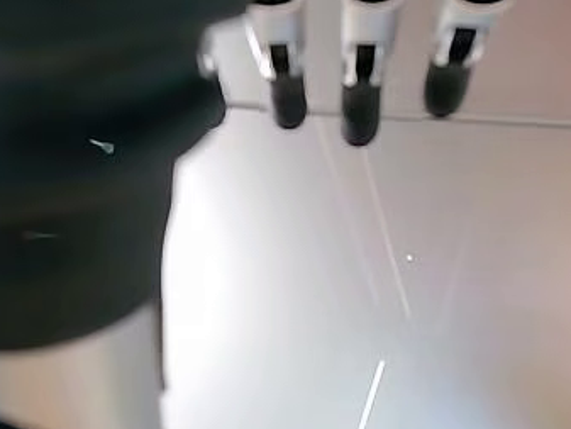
**Pick the nearer of point (60, 204) and point (348, 85).**
point (60, 204)

**How far into the scene is point (160, 124), counting from the camera?**
0.063 meters

**Compute the norm of the vector from point (160, 124) to point (348, 85).**
0.126 meters

